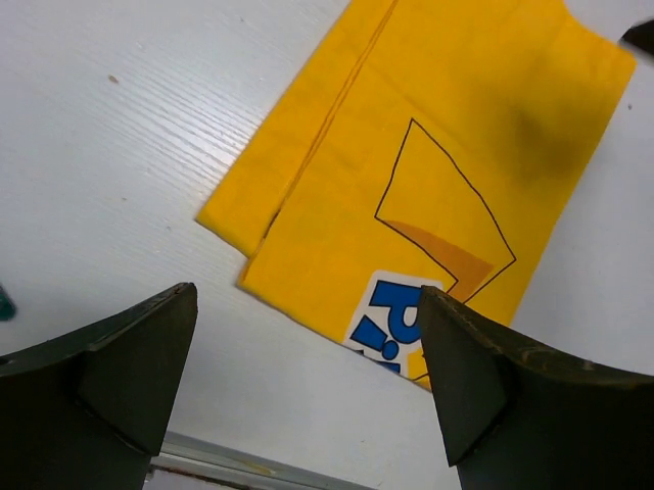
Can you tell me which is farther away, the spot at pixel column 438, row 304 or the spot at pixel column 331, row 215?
The spot at pixel column 331, row 215
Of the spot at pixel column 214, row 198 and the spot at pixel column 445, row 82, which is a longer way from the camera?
The spot at pixel column 445, row 82
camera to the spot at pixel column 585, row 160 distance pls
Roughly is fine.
0.43 m
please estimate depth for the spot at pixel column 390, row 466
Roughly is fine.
0.36 m
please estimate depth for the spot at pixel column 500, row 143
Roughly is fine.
0.38 m
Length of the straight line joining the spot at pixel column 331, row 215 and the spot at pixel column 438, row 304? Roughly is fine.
0.21 m
